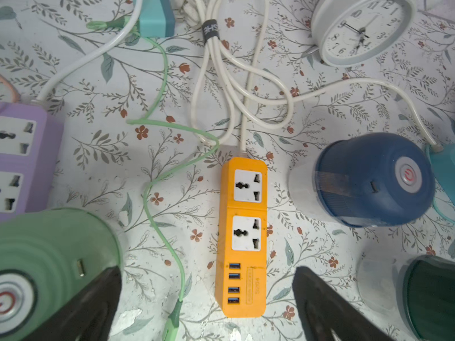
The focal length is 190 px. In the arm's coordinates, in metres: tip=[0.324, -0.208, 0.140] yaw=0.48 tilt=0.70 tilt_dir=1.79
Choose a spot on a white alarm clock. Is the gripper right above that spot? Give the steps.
White alarm clock: pixel (356, 27)
Going straight down, the gripper lands at: (187, 239)
Offset right in the image: about 0.202 m
Offset up in the image: about 0.241 m
Image right, in the arm's axes = (cos(yaw), sin(yaw)) = (cos(0.48), sin(0.48)) = (0.887, 0.462)
Image up, in the arm's axes = (-sin(yaw), cos(yaw)) = (-0.462, 0.887)
Move = offset right * image right + offset up * image up = 0.202 * (0.887, 0.462) + 0.241 * (-0.462, 0.887) = (0.068, 0.307) m
Goal = tip + move = (0.324, -0.208) + (0.068, 0.307) = (0.392, 0.099) m
Length of the move = sqrt(0.068^2 + 0.307^2) = 0.314 m
Lined up (within 0.02 m)? 0.314 >= 0.02, so no
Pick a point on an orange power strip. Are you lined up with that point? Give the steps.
Orange power strip: pixel (241, 269)
Going straight down, the gripper lands at: (187, 239)
Offset right in the image: about 0.053 m
Offset up in the image: about -0.025 m
Image right, in the arm's axes = (cos(yaw), sin(yaw)) = (cos(0.48), sin(0.48)) = (0.887, 0.462)
Image up, in the arm's axes = (-sin(yaw), cos(yaw)) = (-0.462, 0.887)
Move = offset right * image right + offset up * image up = 0.053 * (0.887, 0.462) + (-0.025) * (-0.462, 0.887) = (0.059, 0.002) m
Goal = tip + move = (0.324, -0.208) + (0.059, 0.002) = (0.383, -0.206) m
Length of the move = sqrt(0.059^2 + 0.002^2) = 0.059 m
Lined up (within 0.02 m)? 0.059 >= 0.02, so no
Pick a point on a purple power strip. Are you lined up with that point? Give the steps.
Purple power strip: pixel (7, 188)
Going straight down, the gripper lands at: (187, 239)
Offset right in the image: about -0.166 m
Offset up in the image: about 0.050 m
Image right, in the arm's axes = (cos(yaw), sin(yaw)) = (cos(0.48), sin(0.48)) = (0.887, 0.462)
Image up, in the arm's axes = (-sin(yaw), cos(yaw)) = (-0.462, 0.887)
Move = offset right * image right + offset up * image up = -0.166 * (0.887, 0.462) + 0.050 * (-0.462, 0.887) = (-0.170, -0.032) m
Goal = tip + move = (0.324, -0.208) + (-0.170, -0.032) = (0.154, -0.240) m
Length of the move = sqrt((-0.170)^2 + (-0.032)^2) = 0.173 m
Lined up (within 0.02 m)? 0.173 >= 0.02, so no
